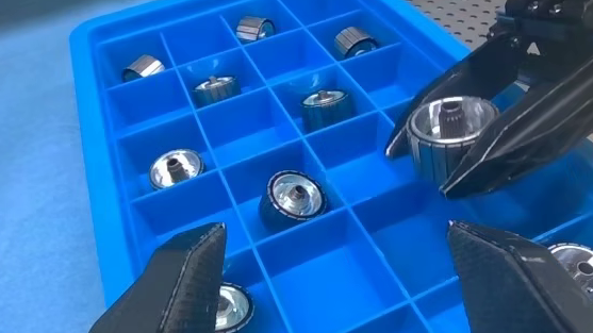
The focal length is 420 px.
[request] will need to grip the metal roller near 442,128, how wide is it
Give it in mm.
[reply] 36 mm.
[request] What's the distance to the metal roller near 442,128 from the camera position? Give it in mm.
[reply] 166 mm.
